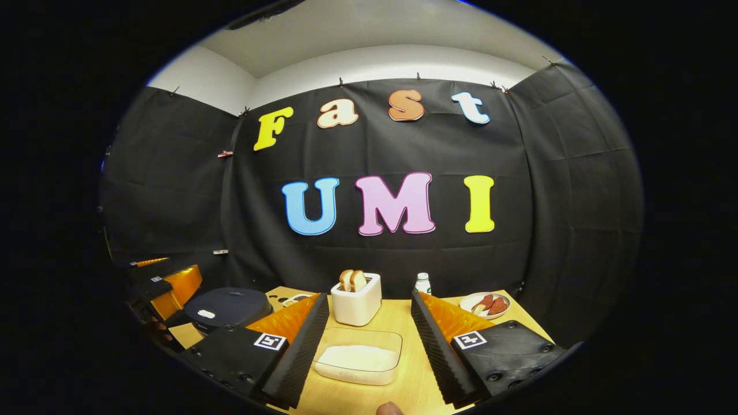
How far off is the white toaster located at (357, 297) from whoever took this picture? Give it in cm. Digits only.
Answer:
51.6
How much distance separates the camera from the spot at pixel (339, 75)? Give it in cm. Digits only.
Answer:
103.6
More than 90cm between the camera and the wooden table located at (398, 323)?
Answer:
no
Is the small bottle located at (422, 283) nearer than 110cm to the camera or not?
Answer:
yes
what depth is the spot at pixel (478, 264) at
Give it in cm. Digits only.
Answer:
77.4
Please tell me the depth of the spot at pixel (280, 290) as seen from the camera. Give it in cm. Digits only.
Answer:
80.3
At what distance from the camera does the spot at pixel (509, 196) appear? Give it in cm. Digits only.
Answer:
76.7
